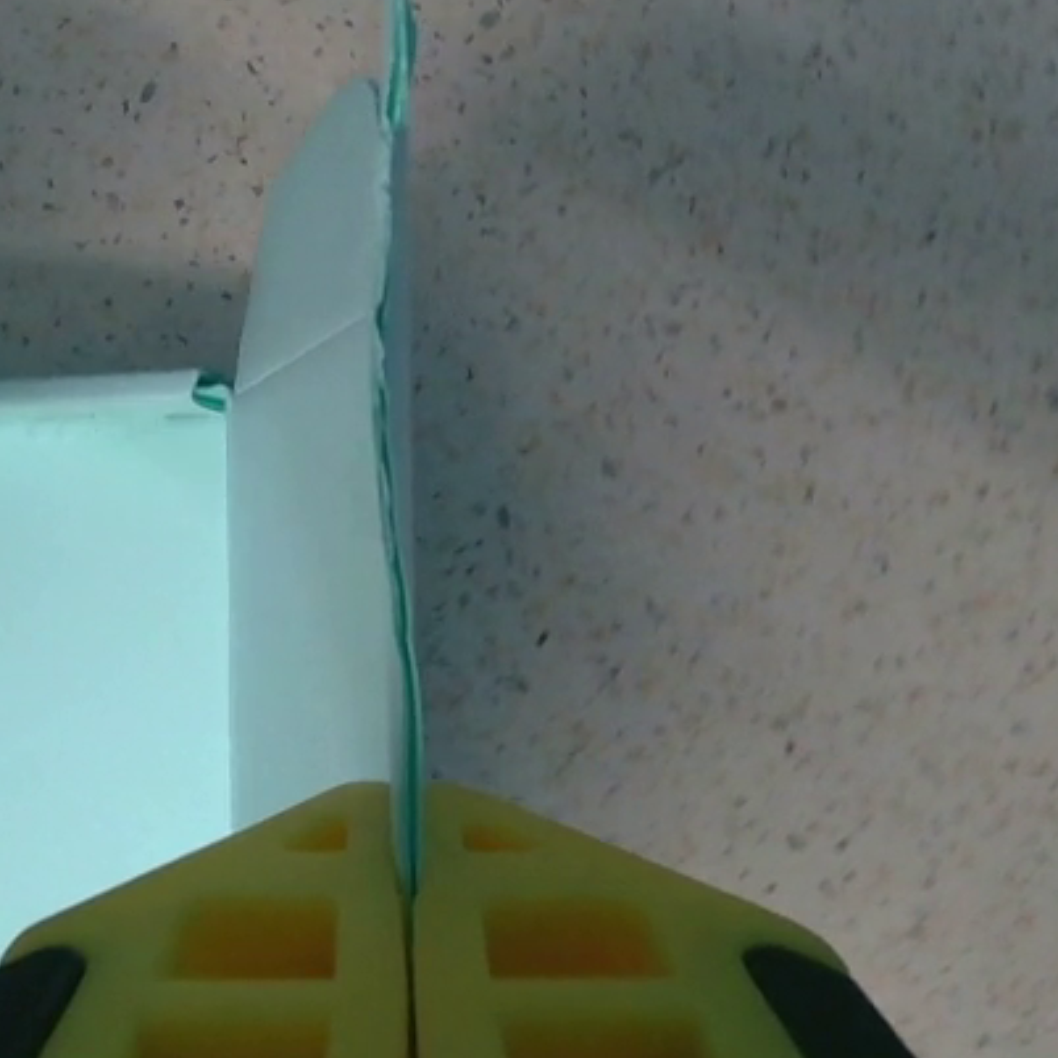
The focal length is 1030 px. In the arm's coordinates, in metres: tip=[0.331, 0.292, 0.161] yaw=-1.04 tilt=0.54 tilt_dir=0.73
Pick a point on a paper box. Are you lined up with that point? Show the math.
Paper box: at (69, 627)
Where the gripper would land: (479, 644)
Gap right in the image ≈ -0.098 m
Gap up in the image ≈ 0.003 m
Image right, in the arm's axes = (cos(yaw), sin(yaw)) = (cos(-1.04), sin(-1.04)) = (0.506, -0.862)
Image up, in the arm's axes = (-sin(yaw), cos(yaw)) = (0.862, 0.506)
Move = gap right * image right + gap up * image up = -0.098 * (0.506, -0.862) + 0.003 * (0.862, 0.506) = (-0.047, 0.086) m
Goal = tip + move = (0.331, 0.292) + (-0.047, 0.086) = (0.284, 0.378) m
Length of the move = sqrt((-0.047)^2 + 0.086^2) = 0.098 m
Lined up (within 0.02 m)? 0.098 >= 0.02, so no
